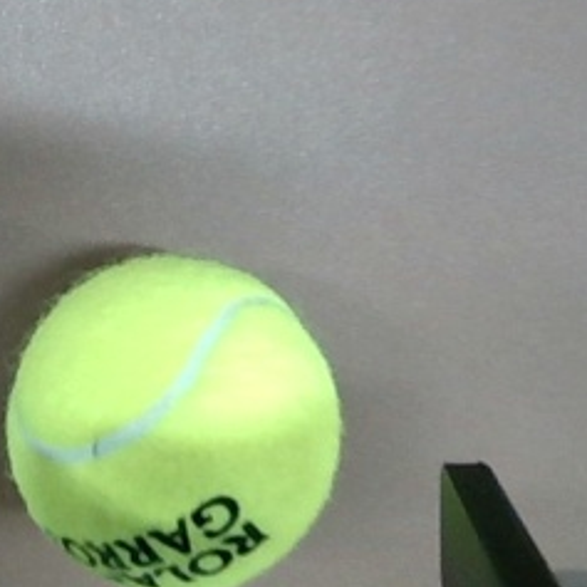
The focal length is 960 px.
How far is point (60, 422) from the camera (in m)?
0.179
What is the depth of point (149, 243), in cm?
22.0
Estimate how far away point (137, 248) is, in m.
0.220
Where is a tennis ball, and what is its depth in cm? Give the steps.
Pixel: (174, 414)
Opposite edges: (54, 307), (294, 547)
Size in the image = √((294 − 54)² + (547 − 307)²) = 339 px
True size ≈ 6.6 cm
Depth = focal length × true size / size in the image = 960 × 6.6 / 339 = 18.7 cm
